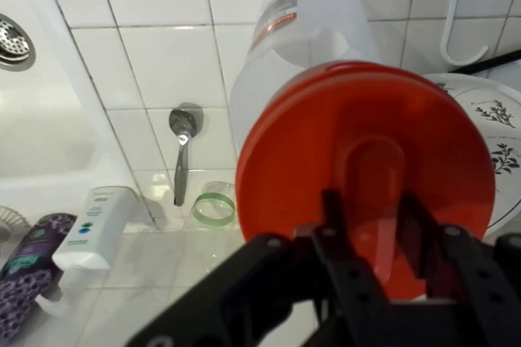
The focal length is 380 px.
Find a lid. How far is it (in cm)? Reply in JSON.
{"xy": [360, 132], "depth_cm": 15.0}
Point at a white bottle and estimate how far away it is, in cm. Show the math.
Location: (84, 255)
Endpoints: (50, 313), (125, 187)
Size in the image = sqrt((125 - 50)^2 + (313 - 187)^2) = 147 px
Actual size ≈ 20.6 cm
Distance from the camera = focal length * actual size / size in the image = 380 * 20.6 / 147 = 53.3 cm
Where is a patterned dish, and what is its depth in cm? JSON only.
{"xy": [508, 119], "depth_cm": 46.9}
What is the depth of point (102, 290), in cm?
60.4
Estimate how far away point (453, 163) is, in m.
0.158
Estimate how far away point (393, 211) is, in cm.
15.5
